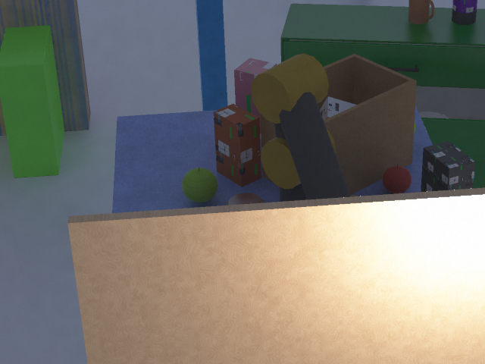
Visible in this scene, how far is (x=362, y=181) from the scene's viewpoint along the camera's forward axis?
8.463 feet

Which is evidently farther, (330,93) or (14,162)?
(14,162)

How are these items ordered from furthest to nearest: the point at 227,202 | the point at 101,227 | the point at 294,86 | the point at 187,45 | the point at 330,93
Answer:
1. the point at 187,45
2. the point at 330,93
3. the point at 227,202
4. the point at 294,86
5. the point at 101,227

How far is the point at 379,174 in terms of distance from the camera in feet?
8.57

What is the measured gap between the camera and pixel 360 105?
2473 millimetres

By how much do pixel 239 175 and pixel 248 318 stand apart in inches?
30.17

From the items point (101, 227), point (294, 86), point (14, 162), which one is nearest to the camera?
point (101, 227)

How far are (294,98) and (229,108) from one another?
409 millimetres

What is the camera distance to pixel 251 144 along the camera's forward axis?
2.58m

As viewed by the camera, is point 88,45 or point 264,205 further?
point 88,45

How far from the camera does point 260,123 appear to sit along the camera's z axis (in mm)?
2695

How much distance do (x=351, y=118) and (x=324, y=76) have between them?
22.1 centimetres

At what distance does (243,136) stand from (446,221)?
832mm

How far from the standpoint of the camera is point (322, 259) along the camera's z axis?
1.83m

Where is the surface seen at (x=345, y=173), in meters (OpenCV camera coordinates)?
(0.231, -0.020, 2.525)

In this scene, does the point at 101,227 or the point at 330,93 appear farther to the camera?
the point at 330,93

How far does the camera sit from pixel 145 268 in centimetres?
181.1

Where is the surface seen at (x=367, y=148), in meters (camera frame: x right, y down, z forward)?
(0.282, -0.076, 2.542)

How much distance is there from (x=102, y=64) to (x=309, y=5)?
161.4 cm

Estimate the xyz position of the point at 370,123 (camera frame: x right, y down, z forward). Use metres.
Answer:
(0.288, -0.130, 2.516)

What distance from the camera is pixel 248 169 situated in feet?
8.55

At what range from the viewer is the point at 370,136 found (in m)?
2.54

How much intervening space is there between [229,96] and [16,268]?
1.39 metres
